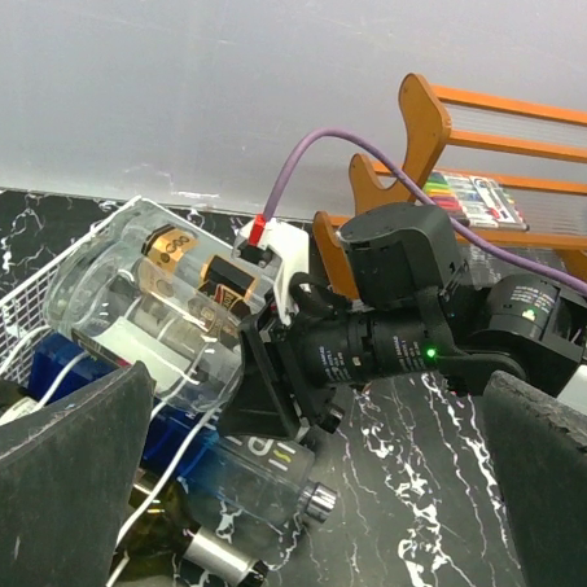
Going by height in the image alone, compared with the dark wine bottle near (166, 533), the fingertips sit higher.
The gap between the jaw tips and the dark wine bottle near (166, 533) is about 378 millimetres.
